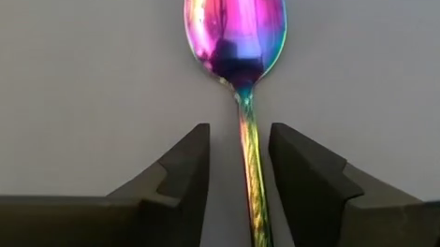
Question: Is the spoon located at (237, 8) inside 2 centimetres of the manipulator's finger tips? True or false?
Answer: False.

